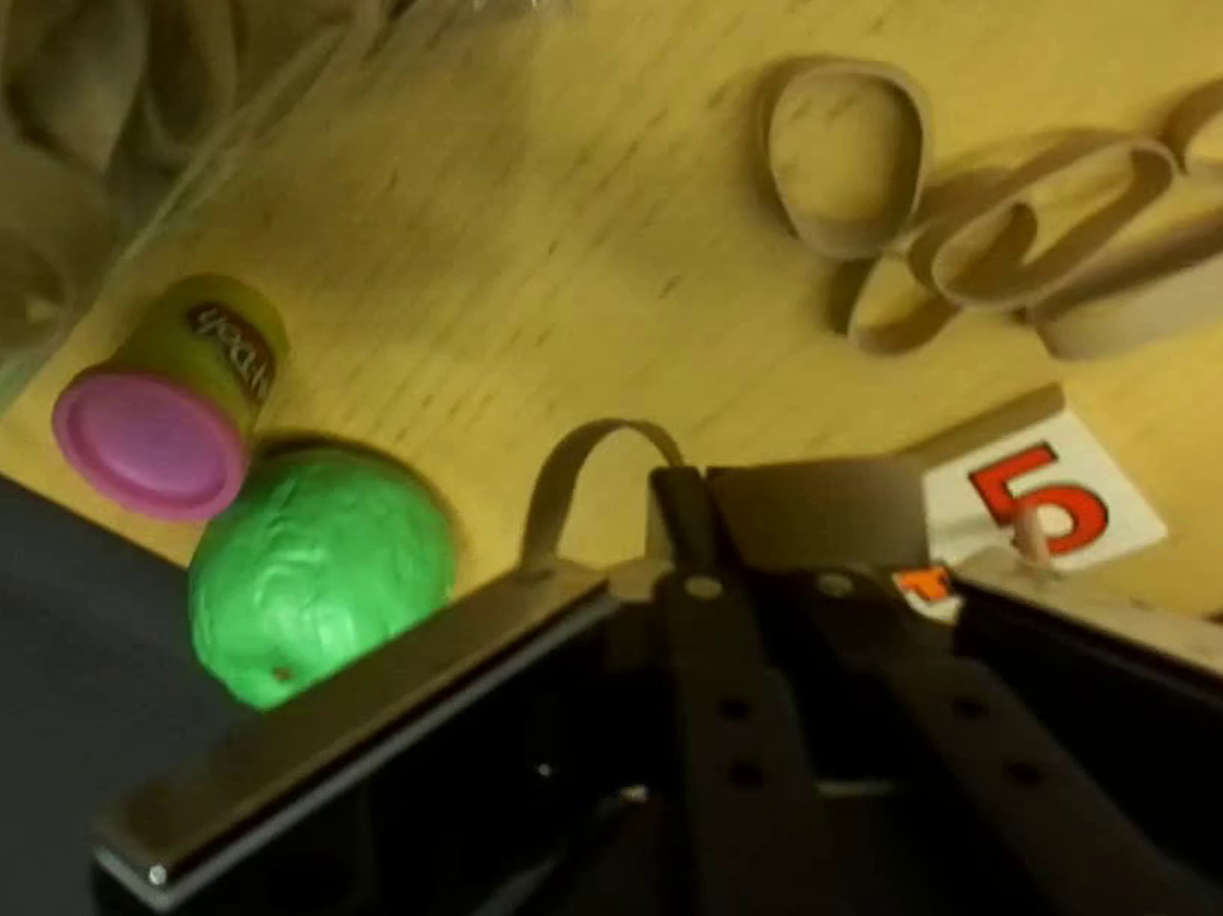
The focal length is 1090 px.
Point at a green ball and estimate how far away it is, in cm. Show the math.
Pixel: (323, 558)
Edge pixels: (192, 628), (428, 488)
Size in pixels = √((428 − 192)² + (628 − 488)²) = 274 px
True size ≈ 7.8 cm
Depth = focal length × true size ÷ size in pixels = 1090 × 7.8 ÷ 274 = 31.0 cm
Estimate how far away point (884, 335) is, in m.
0.270
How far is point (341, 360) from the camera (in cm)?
31.9
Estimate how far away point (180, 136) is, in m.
0.143
